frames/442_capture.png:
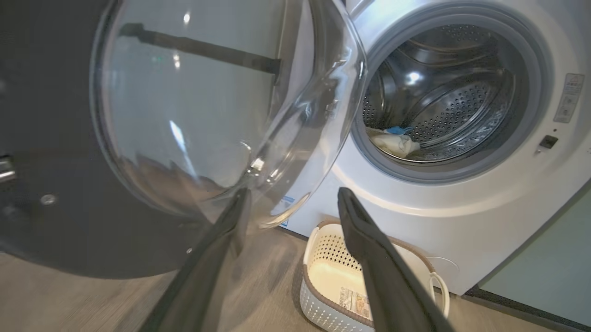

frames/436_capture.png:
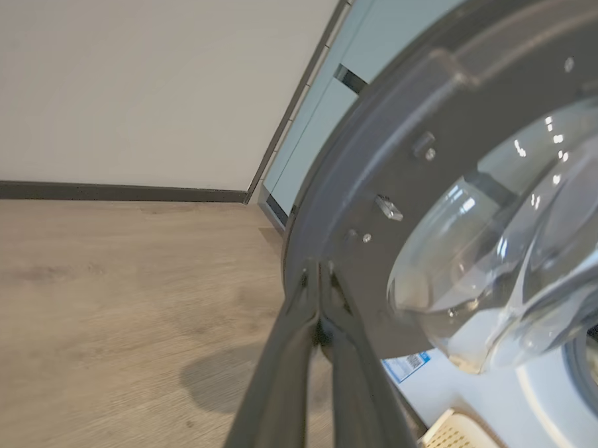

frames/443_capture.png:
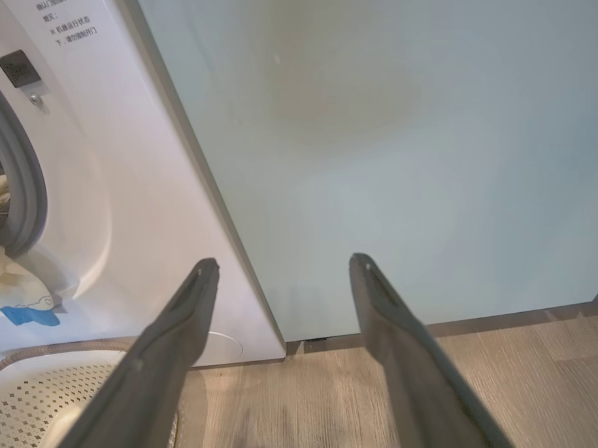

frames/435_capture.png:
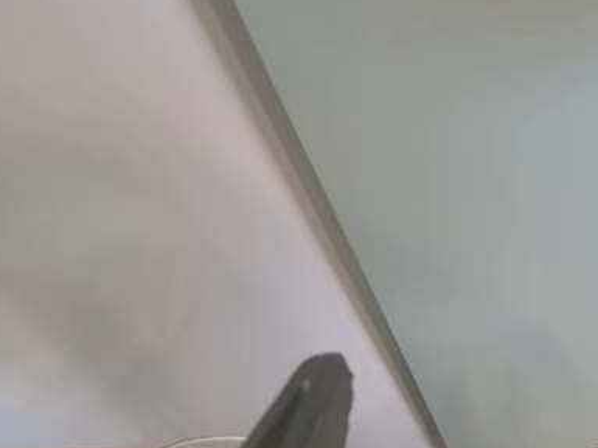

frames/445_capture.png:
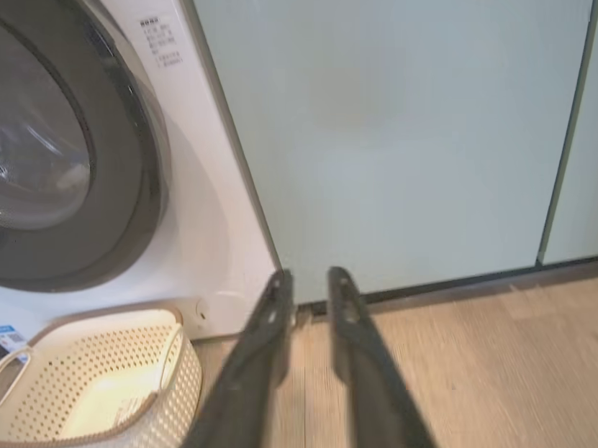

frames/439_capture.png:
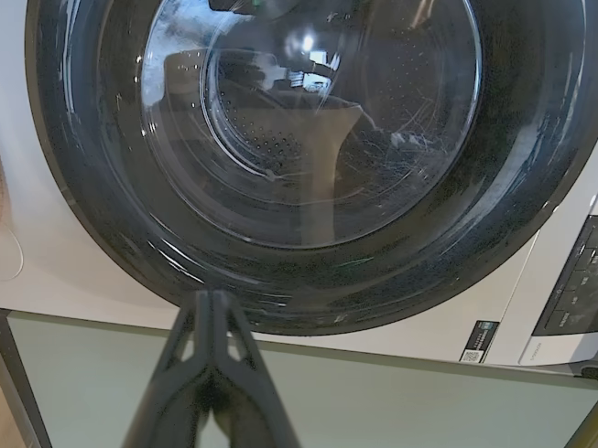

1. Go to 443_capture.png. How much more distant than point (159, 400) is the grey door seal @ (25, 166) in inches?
about 8.0 inches
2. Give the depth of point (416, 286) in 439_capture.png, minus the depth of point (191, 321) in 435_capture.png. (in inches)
5.1 inches
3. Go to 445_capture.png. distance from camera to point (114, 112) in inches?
about 14.9 inches
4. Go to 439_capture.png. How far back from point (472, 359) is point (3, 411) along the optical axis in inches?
about 6.3 inches
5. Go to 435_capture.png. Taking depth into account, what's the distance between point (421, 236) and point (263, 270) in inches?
about 2.6 inches
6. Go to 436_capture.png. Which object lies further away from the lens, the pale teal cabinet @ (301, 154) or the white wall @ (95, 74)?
the pale teal cabinet
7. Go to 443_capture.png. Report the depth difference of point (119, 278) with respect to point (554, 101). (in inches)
about 4.4 inches
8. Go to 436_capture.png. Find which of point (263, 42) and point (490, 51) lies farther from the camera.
point (263, 42)
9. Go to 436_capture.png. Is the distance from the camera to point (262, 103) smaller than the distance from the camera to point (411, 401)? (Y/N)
N
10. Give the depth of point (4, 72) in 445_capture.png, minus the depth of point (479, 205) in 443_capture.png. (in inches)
3.8 inches
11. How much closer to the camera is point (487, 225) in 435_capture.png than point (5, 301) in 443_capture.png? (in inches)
2.4 inches
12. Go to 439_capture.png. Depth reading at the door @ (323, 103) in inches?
about 17.1 inches
